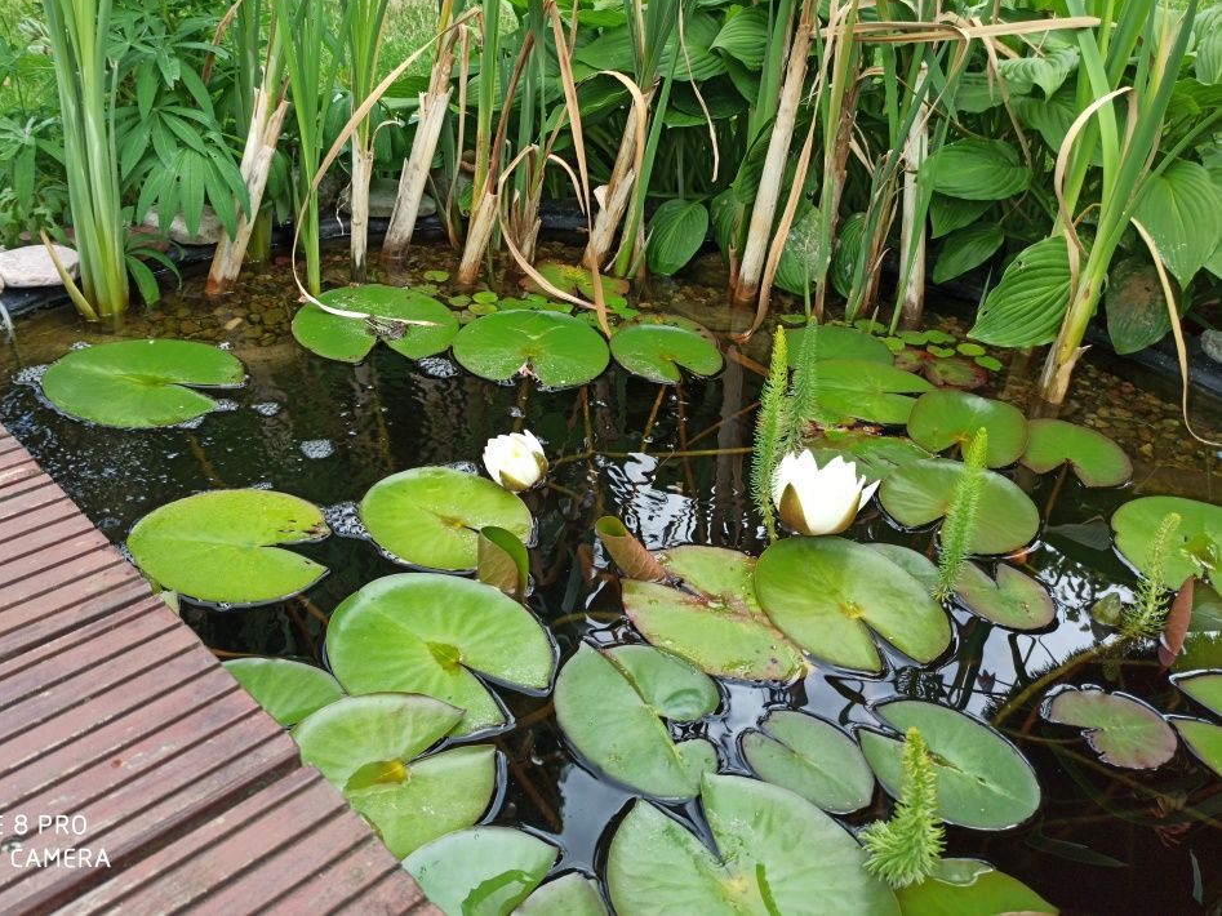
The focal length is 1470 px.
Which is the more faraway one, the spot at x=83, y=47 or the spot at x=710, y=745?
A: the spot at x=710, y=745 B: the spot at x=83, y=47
B
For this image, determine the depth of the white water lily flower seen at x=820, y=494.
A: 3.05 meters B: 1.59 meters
B
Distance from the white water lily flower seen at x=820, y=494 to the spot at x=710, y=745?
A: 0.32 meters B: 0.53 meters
A
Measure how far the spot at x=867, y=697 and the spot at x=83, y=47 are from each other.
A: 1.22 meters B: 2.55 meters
A
